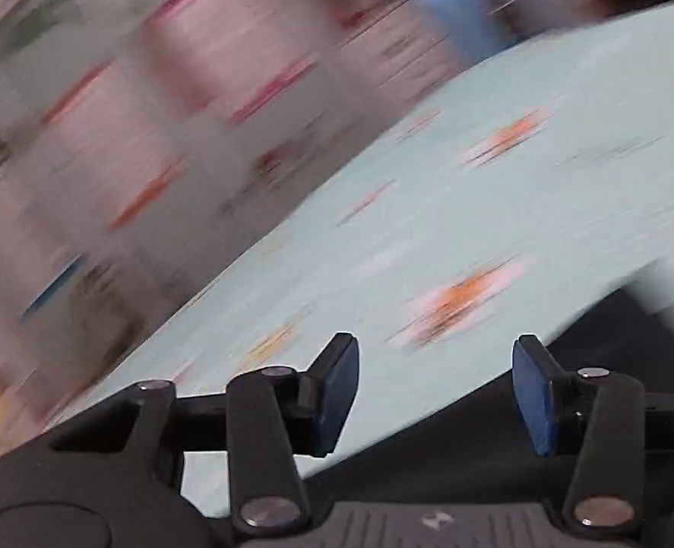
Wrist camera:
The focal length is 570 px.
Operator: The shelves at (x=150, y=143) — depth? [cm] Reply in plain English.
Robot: The camera sees the shelves at (x=150, y=143) at a depth of 230.2 cm.
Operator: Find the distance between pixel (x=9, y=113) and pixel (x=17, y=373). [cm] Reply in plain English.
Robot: The 3D distance between pixel (x=9, y=113) and pixel (x=17, y=373) comes to 116.2 cm.
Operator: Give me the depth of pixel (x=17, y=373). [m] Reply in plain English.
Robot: Measured from the camera, pixel (x=17, y=373) is 2.325 m away.
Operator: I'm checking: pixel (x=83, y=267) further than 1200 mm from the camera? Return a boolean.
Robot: true
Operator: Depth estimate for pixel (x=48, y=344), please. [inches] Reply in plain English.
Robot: In this image, the depth of pixel (x=48, y=344) is roughly 97.1 in.
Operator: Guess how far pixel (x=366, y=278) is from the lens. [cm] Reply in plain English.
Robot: Measured from the camera, pixel (x=366, y=278) is 70.5 cm away.
